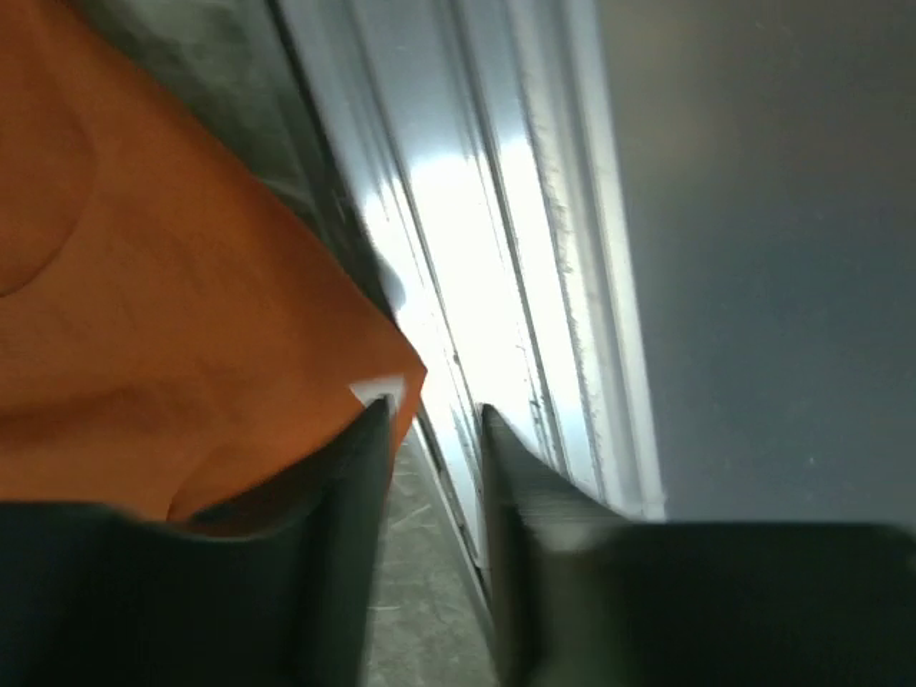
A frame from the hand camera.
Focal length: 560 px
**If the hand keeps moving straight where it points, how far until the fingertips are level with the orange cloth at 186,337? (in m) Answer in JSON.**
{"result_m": 0.034}

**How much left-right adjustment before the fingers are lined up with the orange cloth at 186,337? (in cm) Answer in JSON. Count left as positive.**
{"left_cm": 8.1}

